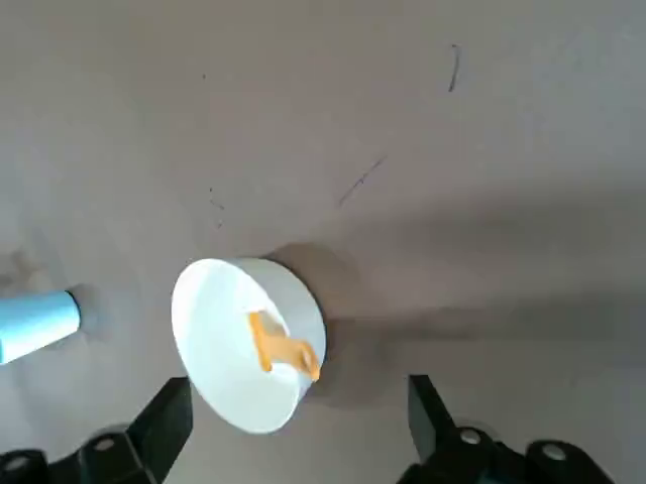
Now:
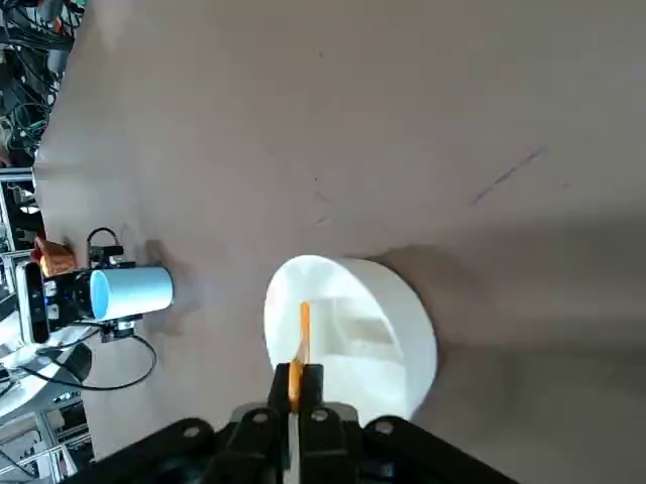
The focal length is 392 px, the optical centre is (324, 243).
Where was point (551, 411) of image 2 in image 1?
[416, 369]
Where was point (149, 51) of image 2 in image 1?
[28, 66]
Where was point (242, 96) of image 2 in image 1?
[133, 113]
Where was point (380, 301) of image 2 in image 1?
[270, 296]
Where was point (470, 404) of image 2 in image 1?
[358, 376]
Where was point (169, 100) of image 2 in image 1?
[56, 117]
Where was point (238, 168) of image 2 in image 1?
[136, 184]
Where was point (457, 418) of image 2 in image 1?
[350, 390]
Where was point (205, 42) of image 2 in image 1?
[90, 60]
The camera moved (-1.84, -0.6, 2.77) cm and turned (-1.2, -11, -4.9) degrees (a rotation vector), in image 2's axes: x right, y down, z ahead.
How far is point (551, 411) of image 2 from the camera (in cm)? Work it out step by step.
Match in image 1: (416, 369)
Lens distortion: small
With the camera's turn undone = (416, 369) rotated by (1.2, 11, 4.9) degrees = (487, 379)
Parallax in x = 487 − 551 = -64 px
Pixels from centre = 487 − 324 = 163 px
Depth = (focal length × move right − pixels from centre × move ahead) / parallax = (392 × (-1.84) − 163 × 2.77) / (-64) = (-721.28 − 451.51) / (-64) = -1172.79 / (-64) = 18.3 cm
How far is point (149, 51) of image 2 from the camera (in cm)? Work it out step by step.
Match in image 1: (28, 66)
Lens distortion: small
With the camera's turn undone = (28, 66) rotated by (1.2, 11, 4.9) degrees = (144, 57)
Parallax in y = 57 − 51 = 6 px, too small to triangulate
Depth by eye ≈ 45.7 cm
